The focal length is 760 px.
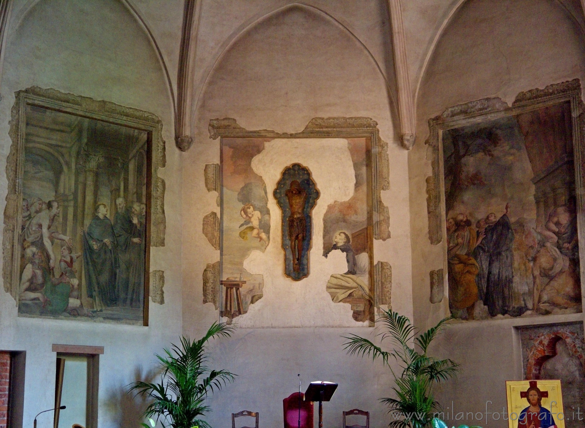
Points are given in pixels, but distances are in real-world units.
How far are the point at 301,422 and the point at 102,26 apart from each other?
780 cm

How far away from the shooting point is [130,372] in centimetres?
1281

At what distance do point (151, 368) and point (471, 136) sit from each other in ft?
23.1

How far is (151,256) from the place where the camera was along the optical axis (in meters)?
13.6

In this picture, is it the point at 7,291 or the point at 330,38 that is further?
the point at 330,38

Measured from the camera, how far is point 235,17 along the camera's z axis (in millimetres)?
14719

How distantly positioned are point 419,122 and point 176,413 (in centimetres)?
698

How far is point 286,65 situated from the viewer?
14945mm

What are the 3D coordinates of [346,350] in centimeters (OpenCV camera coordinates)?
(98, 246, 1366)

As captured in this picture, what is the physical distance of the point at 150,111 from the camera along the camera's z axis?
14188mm

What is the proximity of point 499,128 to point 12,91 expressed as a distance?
8298 mm

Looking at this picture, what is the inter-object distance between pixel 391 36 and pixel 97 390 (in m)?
8.40

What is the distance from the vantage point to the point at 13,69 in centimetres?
1233

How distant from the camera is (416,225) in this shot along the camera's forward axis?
14.2m

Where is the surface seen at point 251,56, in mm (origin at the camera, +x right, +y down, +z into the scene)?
(-809, -3106, 14945)

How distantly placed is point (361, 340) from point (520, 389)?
437cm

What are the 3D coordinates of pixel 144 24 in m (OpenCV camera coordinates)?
(-2.77, -3.53, 14.16)

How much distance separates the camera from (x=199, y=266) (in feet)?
46.1

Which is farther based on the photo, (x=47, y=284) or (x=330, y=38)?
(x=330, y=38)

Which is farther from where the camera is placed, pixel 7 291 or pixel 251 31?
pixel 251 31

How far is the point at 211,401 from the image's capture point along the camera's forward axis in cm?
1342
